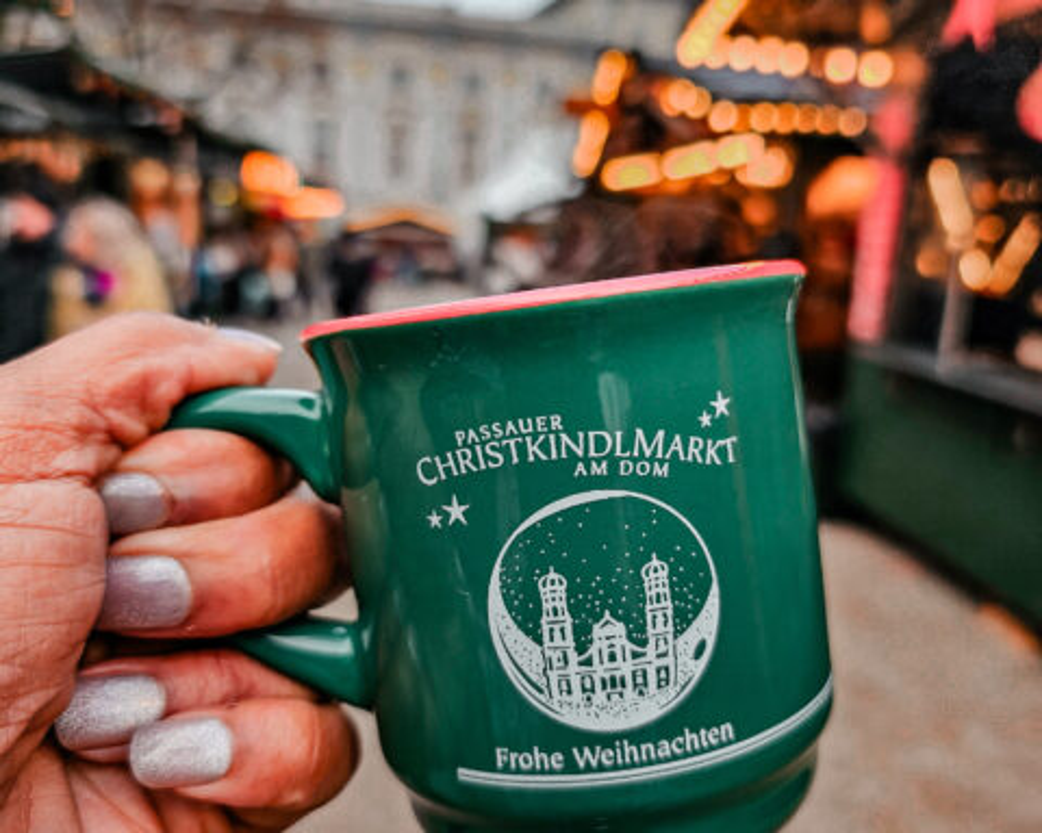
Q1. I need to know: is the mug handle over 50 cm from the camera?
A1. no

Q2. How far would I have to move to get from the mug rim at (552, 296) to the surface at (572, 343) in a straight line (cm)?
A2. approximately 0.8 cm

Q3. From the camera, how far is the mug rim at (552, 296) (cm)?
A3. approximately 19.5 cm

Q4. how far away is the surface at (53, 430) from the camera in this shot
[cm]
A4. approximately 22.3 cm

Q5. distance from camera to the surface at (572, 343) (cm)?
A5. approximately 19.7 cm

